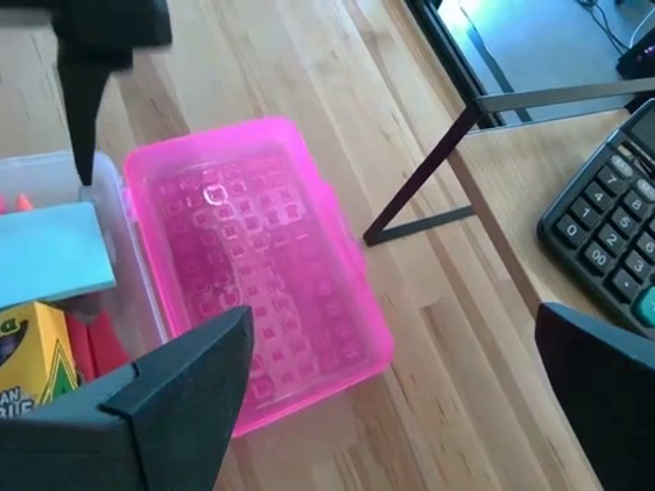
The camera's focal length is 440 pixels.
> If someone crossed the light-blue notepad over to the gripper's opposite side, would it move right or left as seen by the camera? Format: JSON
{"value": "right"}
> Does the light-blue notepad fall inside the left half of the frame? Format: JSON
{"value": "yes"}
